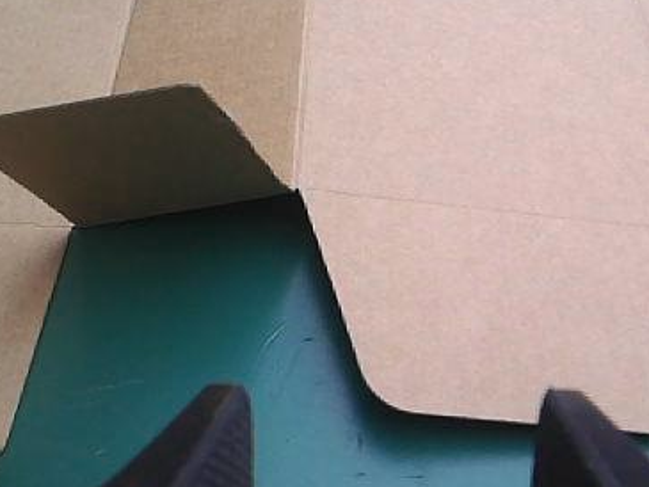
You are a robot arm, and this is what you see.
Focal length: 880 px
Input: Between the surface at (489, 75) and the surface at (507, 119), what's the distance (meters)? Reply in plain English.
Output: Just about 0.026 meters.
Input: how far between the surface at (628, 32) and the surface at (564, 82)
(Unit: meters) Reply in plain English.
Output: Looks like 0.050 meters.
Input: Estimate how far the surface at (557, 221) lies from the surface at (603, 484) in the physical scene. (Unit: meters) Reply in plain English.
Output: Somewhere around 0.240 meters.
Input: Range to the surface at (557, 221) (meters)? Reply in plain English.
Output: The depth is 0.321 meters.
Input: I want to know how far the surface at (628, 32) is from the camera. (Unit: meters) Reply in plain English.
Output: Approximately 0.389 meters.
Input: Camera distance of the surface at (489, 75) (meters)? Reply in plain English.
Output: Somewhere near 0.363 meters.
